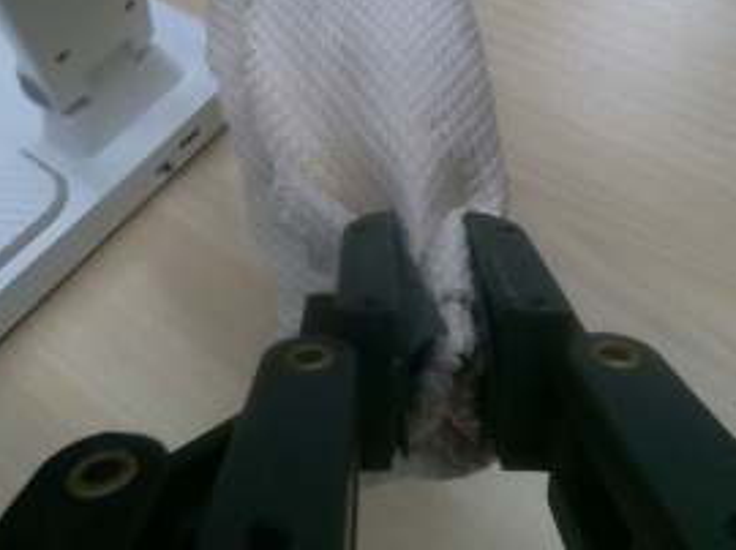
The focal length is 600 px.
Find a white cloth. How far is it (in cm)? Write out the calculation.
Pixel: (344, 53)
Edges: (258, 235), (503, 171)
Size in pixels = sqrt((503 - 258)**2 + (235 - 171)**2) = 253 px
True size ~ 4.5 cm
Distance = focal length * true size / size in pixels = 600 * 4.5 / 253 = 10.7 cm
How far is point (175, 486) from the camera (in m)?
0.059
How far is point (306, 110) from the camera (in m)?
0.101
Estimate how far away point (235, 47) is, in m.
0.119
